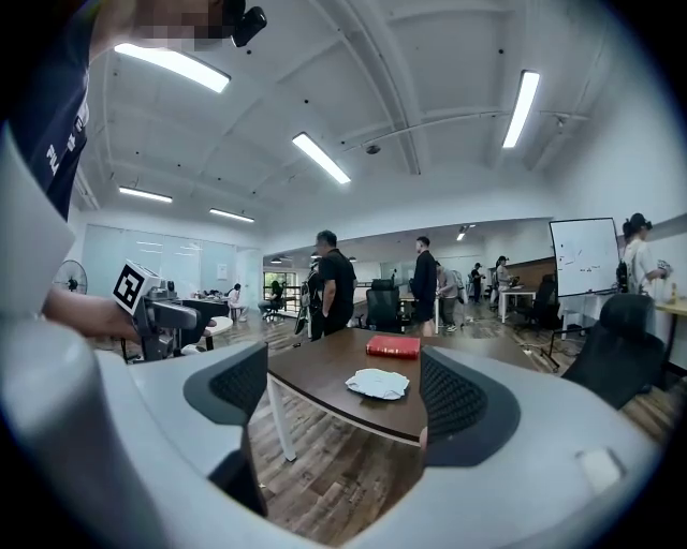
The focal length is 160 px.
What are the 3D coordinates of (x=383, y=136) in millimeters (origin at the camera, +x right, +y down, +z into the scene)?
(545, -1835, 1839)

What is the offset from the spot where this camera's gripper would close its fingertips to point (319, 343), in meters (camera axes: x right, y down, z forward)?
(-0.159, 0.444, 0.906)

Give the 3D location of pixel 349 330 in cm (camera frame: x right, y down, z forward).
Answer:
(4.2, 50.8, 127.9)

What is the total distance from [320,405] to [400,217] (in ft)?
12.16

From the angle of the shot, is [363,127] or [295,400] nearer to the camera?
[295,400]

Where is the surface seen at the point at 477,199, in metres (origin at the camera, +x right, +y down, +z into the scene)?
(2.731, -1.425, 2.629)

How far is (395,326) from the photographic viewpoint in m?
2.30

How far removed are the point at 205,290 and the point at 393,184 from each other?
239.13 inches

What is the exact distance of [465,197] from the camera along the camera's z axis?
2760 millimetres

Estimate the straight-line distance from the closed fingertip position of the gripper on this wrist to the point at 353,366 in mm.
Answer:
739

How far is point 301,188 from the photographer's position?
4347 mm

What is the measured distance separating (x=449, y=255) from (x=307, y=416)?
6318mm

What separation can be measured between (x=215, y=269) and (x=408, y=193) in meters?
5.99

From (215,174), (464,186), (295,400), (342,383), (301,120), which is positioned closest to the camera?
(342,383)

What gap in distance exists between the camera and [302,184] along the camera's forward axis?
4.18m

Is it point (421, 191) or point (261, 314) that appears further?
point (261, 314)

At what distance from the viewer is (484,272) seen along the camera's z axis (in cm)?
492.2

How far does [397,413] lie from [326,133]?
3.64 meters

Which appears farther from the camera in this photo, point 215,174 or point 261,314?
point 261,314

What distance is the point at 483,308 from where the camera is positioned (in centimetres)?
455.8

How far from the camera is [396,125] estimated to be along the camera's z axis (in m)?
2.13

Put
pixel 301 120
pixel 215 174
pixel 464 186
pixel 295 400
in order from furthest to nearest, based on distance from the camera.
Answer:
pixel 215 174, pixel 464 186, pixel 301 120, pixel 295 400

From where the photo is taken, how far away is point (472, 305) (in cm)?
527.5

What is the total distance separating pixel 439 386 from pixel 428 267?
2366mm

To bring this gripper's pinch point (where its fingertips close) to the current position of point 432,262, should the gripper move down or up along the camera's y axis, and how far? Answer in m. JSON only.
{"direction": "up", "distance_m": 0.153}

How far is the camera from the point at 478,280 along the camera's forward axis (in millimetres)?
5105

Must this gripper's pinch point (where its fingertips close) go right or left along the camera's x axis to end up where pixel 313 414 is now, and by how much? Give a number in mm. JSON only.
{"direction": "left", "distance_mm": 267}
